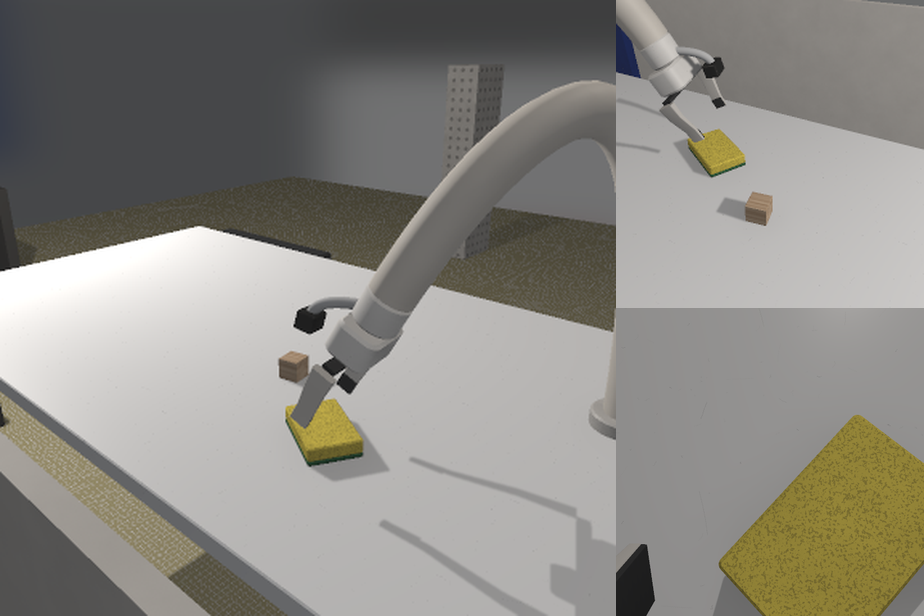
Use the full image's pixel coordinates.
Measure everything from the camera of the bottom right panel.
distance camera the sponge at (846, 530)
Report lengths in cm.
13.1 cm
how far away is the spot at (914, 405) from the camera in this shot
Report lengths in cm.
16.7 cm
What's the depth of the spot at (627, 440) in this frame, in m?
0.181 m
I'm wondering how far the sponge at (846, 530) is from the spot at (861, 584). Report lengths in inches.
1.0 in
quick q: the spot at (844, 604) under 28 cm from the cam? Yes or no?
yes
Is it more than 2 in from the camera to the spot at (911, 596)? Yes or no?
yes
